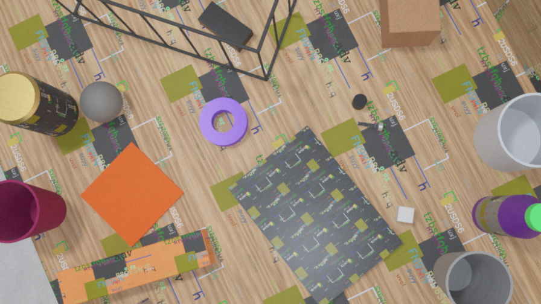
Note to self: check how much farther the block located at (x=225, y=25) is from the camera than the can located at (x=36, y=105). (Unit: cm) Tell me briefly.
Close to 10 centimeters.
depth from camera for the cup located at (x=25, y=210)
(Unit: cm) Tell me briefly.
Somewhere near 74 centimeters.
Please give distance of the block located at (x=225, y=25) from the can located at (x=36, y=105). (Unit: cm) Tell me briefly.
Straight line: 27 centimeters.
